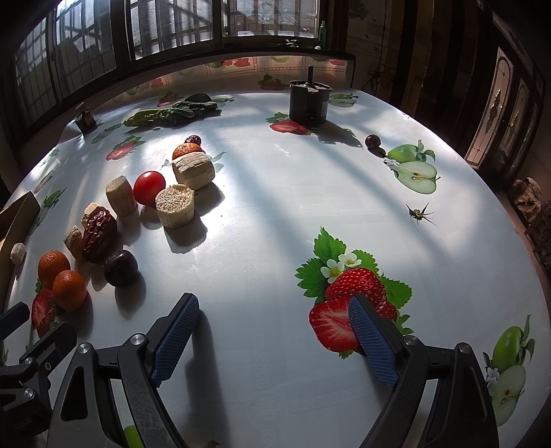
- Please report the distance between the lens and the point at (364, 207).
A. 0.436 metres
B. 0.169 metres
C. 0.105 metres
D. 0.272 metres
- B
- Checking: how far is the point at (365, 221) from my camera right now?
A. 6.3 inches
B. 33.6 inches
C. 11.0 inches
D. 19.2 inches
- A
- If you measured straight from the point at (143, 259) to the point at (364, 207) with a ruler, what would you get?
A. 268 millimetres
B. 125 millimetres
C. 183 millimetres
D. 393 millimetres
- C
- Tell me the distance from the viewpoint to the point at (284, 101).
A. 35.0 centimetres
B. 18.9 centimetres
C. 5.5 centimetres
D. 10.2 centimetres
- A
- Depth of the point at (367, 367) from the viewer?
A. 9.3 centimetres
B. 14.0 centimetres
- A
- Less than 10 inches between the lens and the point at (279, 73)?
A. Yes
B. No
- B
